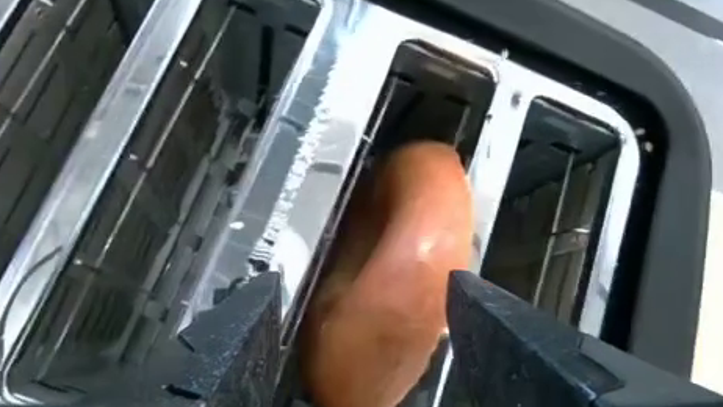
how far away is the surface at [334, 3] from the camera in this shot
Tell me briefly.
About 5.9 inches from the camera.

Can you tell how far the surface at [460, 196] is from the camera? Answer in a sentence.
Its depth is about 5.3 inches.

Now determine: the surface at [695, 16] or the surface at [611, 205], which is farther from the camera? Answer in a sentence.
The surface at [695, 16] is farther.

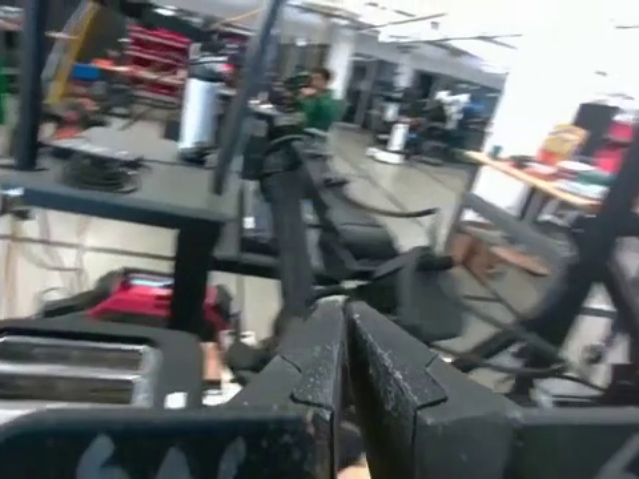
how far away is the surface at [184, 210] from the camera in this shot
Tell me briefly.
About 33.7 inches from the camera.

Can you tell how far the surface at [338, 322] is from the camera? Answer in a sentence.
Its depth is about 3.6 inches.

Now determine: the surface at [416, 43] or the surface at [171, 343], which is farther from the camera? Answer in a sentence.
The surface at [416, 43] is farther.

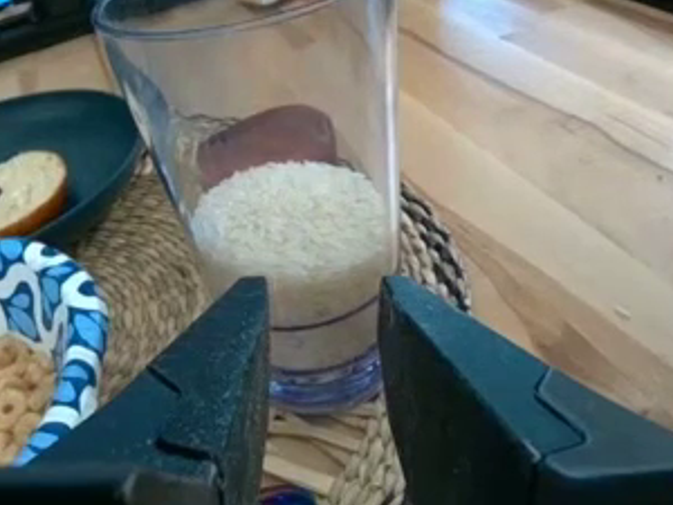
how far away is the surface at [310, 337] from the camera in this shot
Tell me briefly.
About 9.5 inches from the camera.

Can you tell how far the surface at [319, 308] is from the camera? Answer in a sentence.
Its depth is about 9.2 inches.

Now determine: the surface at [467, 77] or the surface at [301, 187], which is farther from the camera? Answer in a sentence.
The surface at [467, 77] is farther.

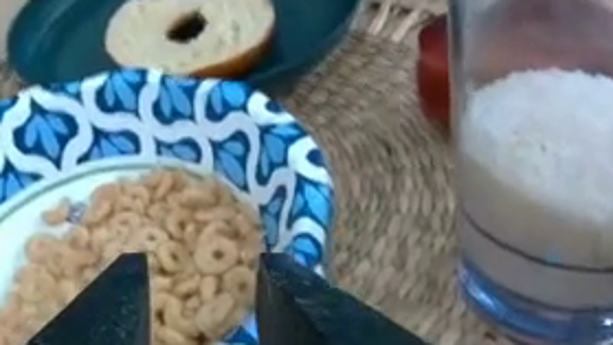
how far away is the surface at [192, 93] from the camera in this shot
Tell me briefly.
About 11.9 inches from the camera.

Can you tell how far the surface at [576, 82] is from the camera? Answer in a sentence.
Its depth is about 7.7 inches.

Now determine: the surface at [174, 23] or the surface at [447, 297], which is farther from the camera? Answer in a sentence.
The surface at [174, 23] is farther.

